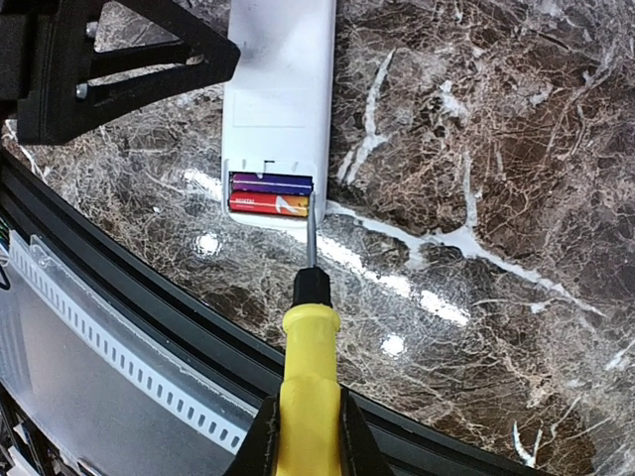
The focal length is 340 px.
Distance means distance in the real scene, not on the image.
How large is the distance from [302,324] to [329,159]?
9.5 centimetres

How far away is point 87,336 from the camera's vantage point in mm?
265

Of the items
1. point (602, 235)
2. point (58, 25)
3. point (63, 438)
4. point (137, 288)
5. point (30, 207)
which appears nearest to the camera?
point (58, 25)

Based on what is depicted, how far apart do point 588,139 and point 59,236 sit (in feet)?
1.270

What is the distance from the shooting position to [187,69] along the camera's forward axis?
0.382 feet

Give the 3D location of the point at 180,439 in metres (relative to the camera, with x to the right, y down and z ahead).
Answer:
(-0.118, 0.185, 0.260)

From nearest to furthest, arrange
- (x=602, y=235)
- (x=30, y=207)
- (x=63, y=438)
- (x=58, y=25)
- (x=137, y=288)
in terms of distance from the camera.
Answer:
(x=58, y=25)
(x=602, y=235)
(x=137, y=288)
(x=30, y=207)
(x=63, y=438)

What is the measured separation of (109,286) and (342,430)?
0.779ft

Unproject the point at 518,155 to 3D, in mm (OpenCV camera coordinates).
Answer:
(101, -40, 139)

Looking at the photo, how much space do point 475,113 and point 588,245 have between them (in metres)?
0.092

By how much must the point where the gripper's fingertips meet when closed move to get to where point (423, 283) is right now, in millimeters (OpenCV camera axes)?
(59, -29, 74)

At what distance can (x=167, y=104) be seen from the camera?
0.613ft

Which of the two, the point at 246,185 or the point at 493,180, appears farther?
the point at 246,185

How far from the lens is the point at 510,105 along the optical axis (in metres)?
0.134

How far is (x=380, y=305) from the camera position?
6.98 inches

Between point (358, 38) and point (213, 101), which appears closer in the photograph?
point (358, 38)

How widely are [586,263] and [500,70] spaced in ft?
0.356

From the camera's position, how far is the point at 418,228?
16.2 centimetres

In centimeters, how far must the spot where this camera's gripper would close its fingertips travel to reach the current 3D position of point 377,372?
10.6

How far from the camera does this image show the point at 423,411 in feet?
0.607

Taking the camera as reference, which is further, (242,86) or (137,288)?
(137,288)

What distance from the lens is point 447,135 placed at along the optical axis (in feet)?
0.483

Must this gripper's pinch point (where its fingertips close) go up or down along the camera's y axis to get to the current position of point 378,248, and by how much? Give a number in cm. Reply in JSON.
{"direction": "up", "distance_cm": 4.7}

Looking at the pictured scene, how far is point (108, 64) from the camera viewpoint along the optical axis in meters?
0.126

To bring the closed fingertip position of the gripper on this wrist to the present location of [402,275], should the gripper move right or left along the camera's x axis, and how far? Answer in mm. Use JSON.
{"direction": "right", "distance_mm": 48}

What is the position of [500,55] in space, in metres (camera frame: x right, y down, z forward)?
(0.092, -0.088, 0.129)
